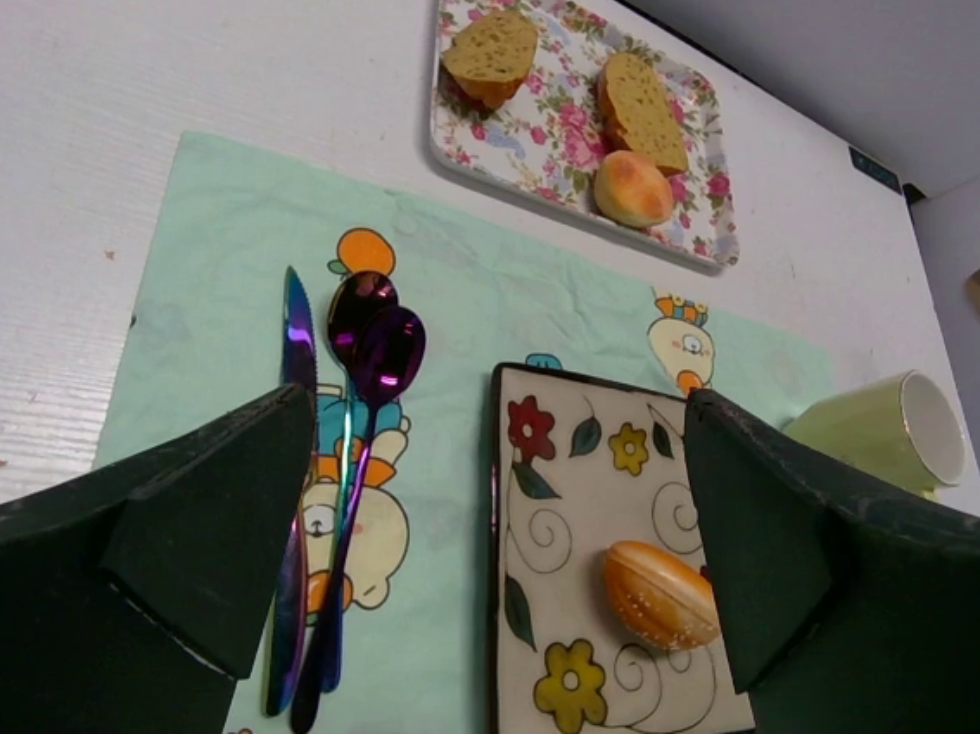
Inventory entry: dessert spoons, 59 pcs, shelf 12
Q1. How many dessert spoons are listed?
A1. 59 pcs

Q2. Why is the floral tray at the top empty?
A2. It isn't empty; it has pieces of bread on it.

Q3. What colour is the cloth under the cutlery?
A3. pale mint green

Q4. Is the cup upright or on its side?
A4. on its side

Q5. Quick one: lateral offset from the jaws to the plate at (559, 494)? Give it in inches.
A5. right: 1.1

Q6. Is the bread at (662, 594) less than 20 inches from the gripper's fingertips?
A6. Yes.

